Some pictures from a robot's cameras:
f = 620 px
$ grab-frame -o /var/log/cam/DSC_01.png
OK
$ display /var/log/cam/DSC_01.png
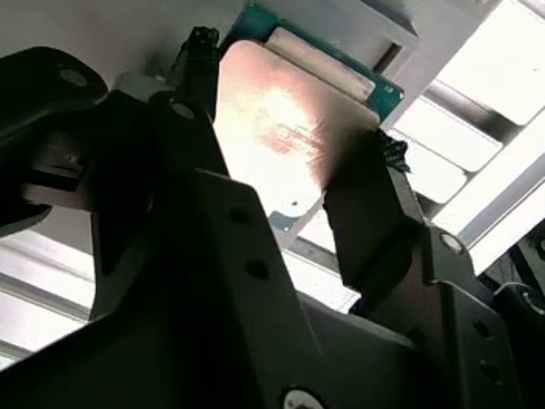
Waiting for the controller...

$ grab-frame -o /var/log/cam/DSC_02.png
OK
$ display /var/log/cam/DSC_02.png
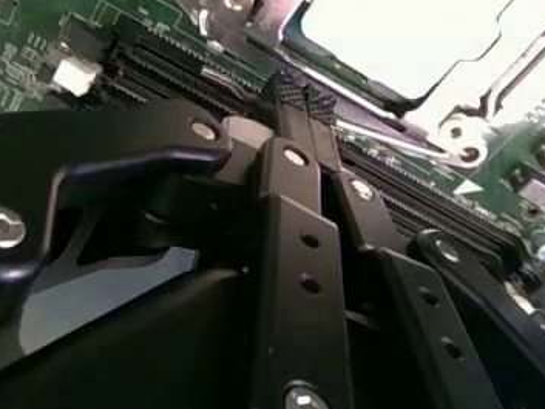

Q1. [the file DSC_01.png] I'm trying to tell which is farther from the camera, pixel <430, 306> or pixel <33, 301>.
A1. pixel <33, 301>

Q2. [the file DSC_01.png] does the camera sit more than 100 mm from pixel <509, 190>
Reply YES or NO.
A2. YES

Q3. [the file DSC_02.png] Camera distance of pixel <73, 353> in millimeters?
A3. 66

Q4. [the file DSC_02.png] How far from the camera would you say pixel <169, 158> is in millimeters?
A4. 101

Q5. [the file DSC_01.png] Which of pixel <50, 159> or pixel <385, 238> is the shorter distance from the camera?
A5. pixel <50, 159>

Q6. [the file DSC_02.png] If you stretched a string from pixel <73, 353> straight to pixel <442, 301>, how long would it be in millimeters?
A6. 56

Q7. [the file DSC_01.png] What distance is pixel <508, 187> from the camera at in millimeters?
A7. 226

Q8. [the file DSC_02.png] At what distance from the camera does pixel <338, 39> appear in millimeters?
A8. 148

